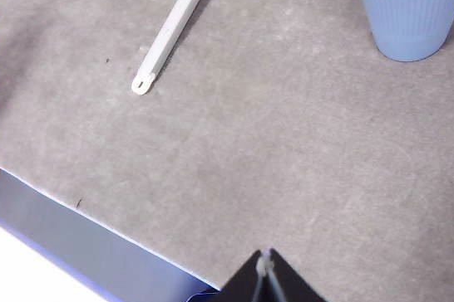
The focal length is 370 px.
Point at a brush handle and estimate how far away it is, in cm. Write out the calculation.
Location: (169, 41)
Endpoints: (157, 34), (174, 43)
Span in pixels = sqrt((174 - 157)^2 + (43 - 34)^2) = 19 px
Actual span ≈ 1.9 cm
Distance from the camera = focal length * actual span / span in pixels = 370 * 1.9 / 19 = 37.0 cm
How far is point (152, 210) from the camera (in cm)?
33.4
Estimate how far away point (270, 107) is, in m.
0.328
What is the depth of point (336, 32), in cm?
33.0
